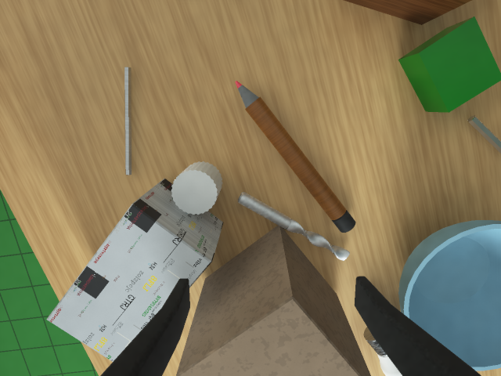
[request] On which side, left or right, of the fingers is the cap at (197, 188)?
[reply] My answer: left.
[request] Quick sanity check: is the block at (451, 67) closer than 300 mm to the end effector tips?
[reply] Yes
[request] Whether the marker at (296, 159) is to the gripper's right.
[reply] Yes
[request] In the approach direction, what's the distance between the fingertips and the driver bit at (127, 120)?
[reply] Approx. 9.3 cm.
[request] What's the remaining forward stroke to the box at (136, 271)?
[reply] About 3.8 cm, forward only.
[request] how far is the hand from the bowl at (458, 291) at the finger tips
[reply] approx 18.0 cm
